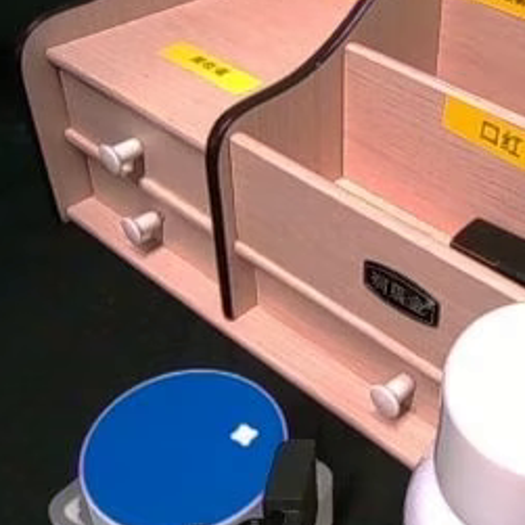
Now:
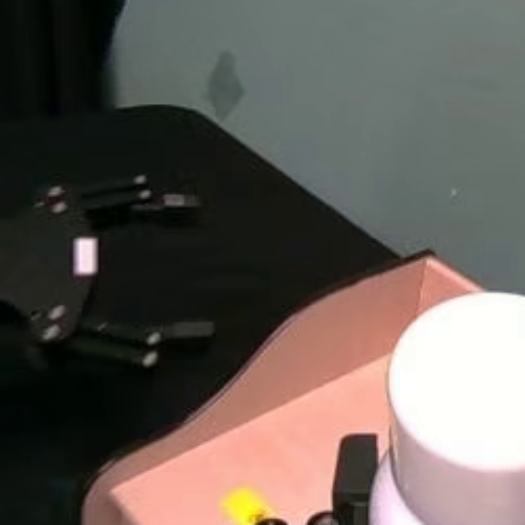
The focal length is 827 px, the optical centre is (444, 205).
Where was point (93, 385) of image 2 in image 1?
hidden
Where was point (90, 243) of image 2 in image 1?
out of view
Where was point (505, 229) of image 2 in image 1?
out of view
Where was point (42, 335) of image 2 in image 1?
out of view
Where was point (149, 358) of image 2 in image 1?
out of view
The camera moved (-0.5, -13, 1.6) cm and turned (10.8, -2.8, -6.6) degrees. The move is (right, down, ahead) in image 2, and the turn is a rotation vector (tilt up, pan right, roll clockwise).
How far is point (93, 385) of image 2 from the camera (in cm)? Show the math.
In image 1: hidden, so can't triangulate
Depth ≈ 49.9 cm
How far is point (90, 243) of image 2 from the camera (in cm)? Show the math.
In image 1: out of view, so can't triangulate
Depth ≈ 38.1 cm
